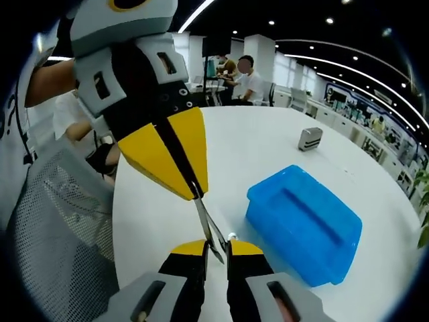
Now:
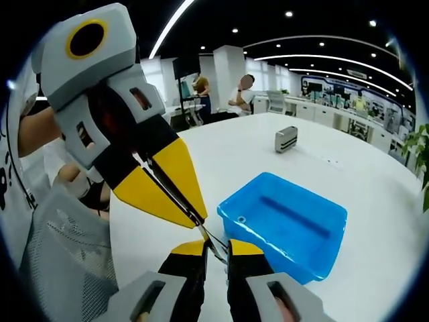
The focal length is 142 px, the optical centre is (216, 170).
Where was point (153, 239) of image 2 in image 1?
[163, 214]
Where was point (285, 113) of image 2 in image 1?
[306, 114]
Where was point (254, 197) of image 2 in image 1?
[278, 188]
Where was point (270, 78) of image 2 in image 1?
[296, 77]
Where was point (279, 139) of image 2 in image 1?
[305, 137]
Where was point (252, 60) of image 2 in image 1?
[282, 55]
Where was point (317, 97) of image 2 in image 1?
[339, 107]
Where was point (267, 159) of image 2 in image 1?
[290, 154]
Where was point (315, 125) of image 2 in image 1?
[335, 133]
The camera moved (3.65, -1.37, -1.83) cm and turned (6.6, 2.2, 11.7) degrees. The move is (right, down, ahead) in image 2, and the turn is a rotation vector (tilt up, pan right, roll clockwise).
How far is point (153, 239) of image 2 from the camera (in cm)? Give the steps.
Same point in image 1: (163, 214)
Lens distortion: too large to triangulate
Estimated depth ~ 20.3 cm
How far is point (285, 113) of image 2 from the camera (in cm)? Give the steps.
Same point in image 1: (306, 114)
Lens distortion: too large to triangulate
Estimated depth ~ 236.3 cm
